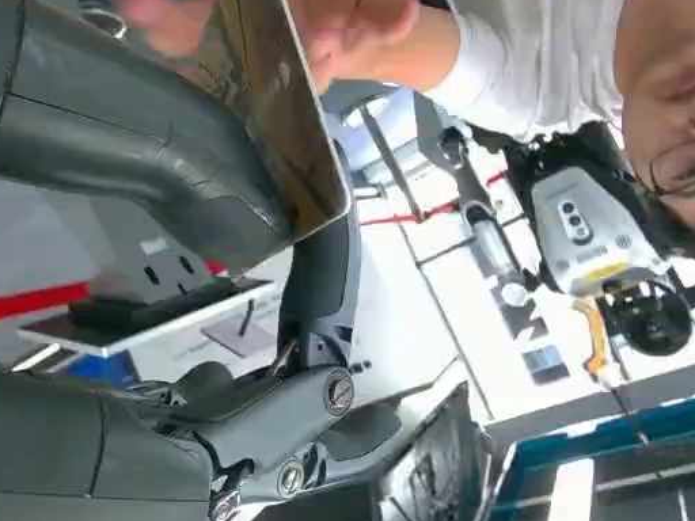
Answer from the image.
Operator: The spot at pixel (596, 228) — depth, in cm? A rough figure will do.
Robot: 174 cm.
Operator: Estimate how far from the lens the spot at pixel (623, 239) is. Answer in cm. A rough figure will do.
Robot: I'd estimate 171 cm.
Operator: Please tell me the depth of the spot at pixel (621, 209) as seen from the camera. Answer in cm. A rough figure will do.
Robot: 171 cm, roughly.
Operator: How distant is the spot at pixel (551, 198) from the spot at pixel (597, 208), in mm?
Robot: Best guess: 125 mm.
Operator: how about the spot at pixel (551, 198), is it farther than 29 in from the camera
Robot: yes
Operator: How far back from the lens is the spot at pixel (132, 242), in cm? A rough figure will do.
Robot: Depth: 122 cm.
